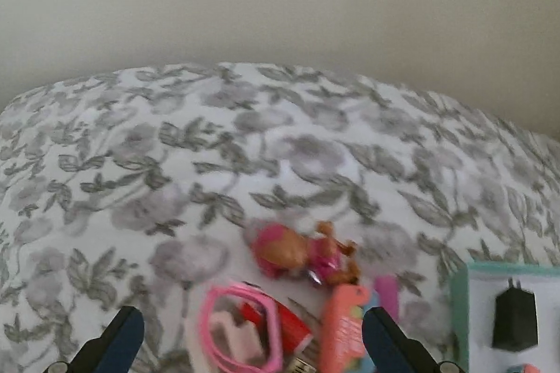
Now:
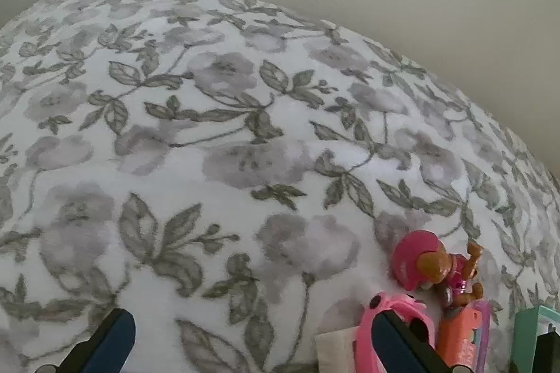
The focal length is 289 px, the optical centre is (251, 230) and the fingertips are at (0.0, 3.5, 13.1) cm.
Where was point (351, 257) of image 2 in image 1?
[222, 262]
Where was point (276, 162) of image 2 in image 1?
[159, 205]
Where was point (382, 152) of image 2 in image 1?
[248, 169]
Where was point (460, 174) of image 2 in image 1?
[344, 159]
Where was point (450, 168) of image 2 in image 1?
[331, 158]
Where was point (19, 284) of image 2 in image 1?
[16, 320]
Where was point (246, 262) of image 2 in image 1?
[141, 280]
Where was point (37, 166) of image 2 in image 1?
[20, 242]
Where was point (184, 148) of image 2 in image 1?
[102, 211]
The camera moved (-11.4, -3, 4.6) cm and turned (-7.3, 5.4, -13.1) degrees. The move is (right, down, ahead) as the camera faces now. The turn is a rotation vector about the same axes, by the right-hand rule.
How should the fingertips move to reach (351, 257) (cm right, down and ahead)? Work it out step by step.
Same point in image 1: (222, 262)
Lens distortion: small
With the camera's turn undone = (222, 262) rotated by (7.3, -5.4, 13.1) degrees = (192, 215)
Disparity in x = 192 - 351 = -159 px
Pixels from centre = 192 - 251 = -59 px
Depth = (focal length · move right - pixels from centre · move ahead) / disparity = (289 · (-11.4) - (-59) · 4.6) / (-159) = (-3294.6 - (-271.4)) / (-159) = -3023.2 / (-159) = 19.0 cm
Right of the camera ≈ 6.9 cm
Down from the camera ≈ 1.8 cm
From the fingertips = (right, down, depth) - fingertips = (6.9, 1.8, 19.0) - (0.0, 3.5, 13.1) = (6.9, -1.7, 5.9) cm
Would closing now pinch that exact spot? no
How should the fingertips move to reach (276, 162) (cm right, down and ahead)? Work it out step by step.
Same point in image 1: (159, 205)
Lens distortion: small
With the camera's turn undone = (159, 205) rotated by (7.3, -5.4, 13.1) degrees = (139, 141)
Disparity in x = 139 - 276 = -137 px
Pixels from centre = 139 - 251 = -112 px
Depth = (focal length · move right - pixels from centre · move ahead) / disparity = (289 · (-11.4) - (-112) · 4.6) / (-137) = (-3294.6 - (-515.2)) / (-137) = -2779.4 / (-137) = 20.3 cm
Right of the camera = (x - centre x) · depth / focal length = (276 - 251) · 20.3 / 289 = 1.8 cm
Down from the camera = (y - centre y) · depth / focal length = (162 - 230) · 20.3 / 289 = -4.8 cm
From the fingertips = (right, down, depth) - fingertips = (1.8, -4.8, 20.3) - (0.0, 3.5, 13.1) = (1.8, -8.3, 7.2) cm
Would closing now pinch that exact spot? no
